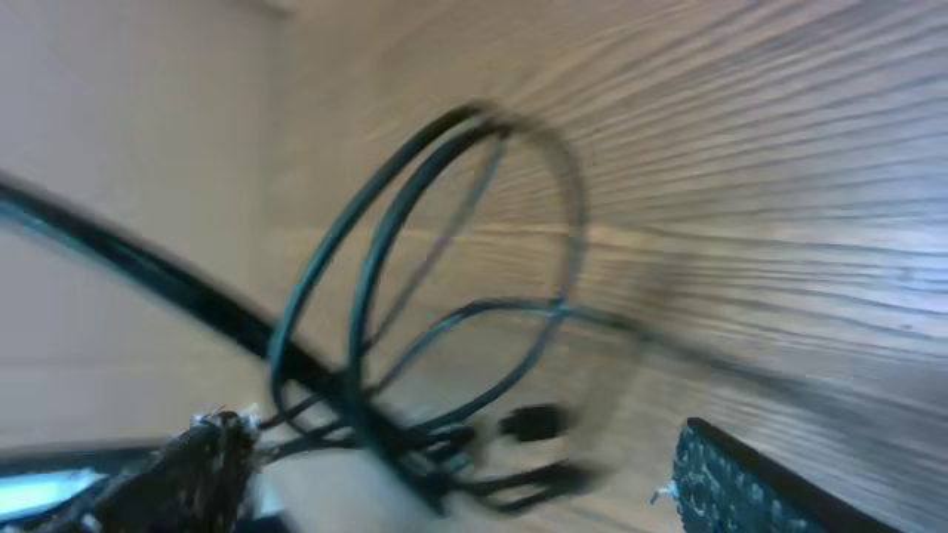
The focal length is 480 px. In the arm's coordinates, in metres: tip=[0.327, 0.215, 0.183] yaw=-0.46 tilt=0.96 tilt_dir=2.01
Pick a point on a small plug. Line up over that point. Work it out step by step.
Small plug: pixel (533, 424)
Where the gripper would land: (780, 370)
Error right in the image ≈ -0.156 m
Error up in the image ≈ -0.050 m
Image right, in the arm's axes = (cos(yaw), sin(yaw)) = (cos(-0.46), sin(-0.46)) = (0.896, -0.444)
Image up, in the arm's axes = (-sin(yaw), cos(yaw)) = (0.444, 0.896)
Move = error right × image right + error up × image up = -0.156 × (0.896, -0.444) + (-0.050) × (0.444, 0.896) = (-0.162, 0.024) m
Target = tip + move = (0.327, 0.215) + (-0.162, 0.024) = (0.165, 0.239) m
Length of the move = √((-0.162)² + 0.024²) = 0.164 m
Lined up already (within 0.02 m)? 0.164 ≥ 0.02, so no
